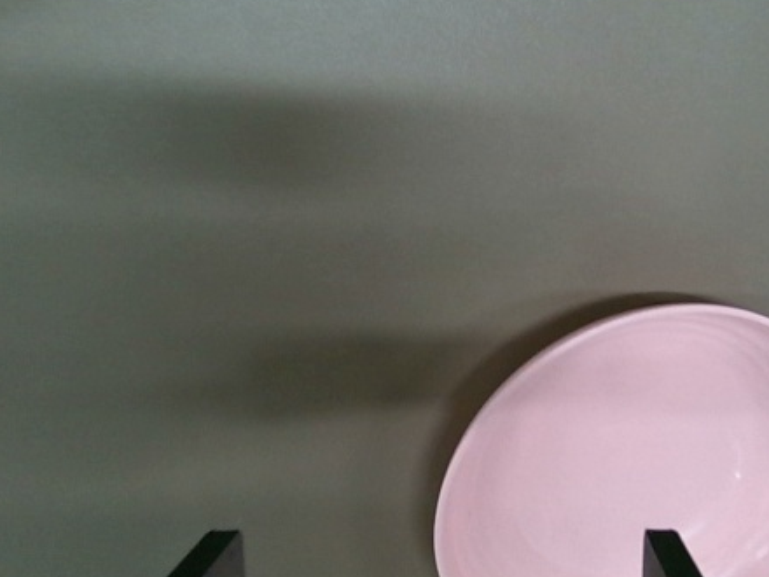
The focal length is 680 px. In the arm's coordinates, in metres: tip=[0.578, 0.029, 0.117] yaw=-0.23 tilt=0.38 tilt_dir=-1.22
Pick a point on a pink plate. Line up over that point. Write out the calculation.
Pink plate: pixel (694, 420)
Where the gripper would land: (395, 329)
Error right in the picture ≈ 0.135 m
Error up in the picture ≈ -0.063 m
Picture right, in the arm's axes = (cos(yaw), sin(yaw)) = (cos(-0.23), sin(-0.23)) = (0.974, -0.228)
Picture up, in the arm's axes = (-sin(yaw), cos(yaw)) = (0.228, 0.974)
Move = error right · picture right + error up · picture up = 0.135 · (0.974, -0.228) + (-0.063) · (0.228, 0.974) = (0.117, -0.092) m
Goal = tip + move = (0.578, 0.029) + (0.117, -0.092) = (0.695, -0.063) m
Distance to move = √(0.117² + (-0.092)²) = 0.149 m
Lined up before moving (within 0.02 m)? 0.149 ≥ 0.02, so no
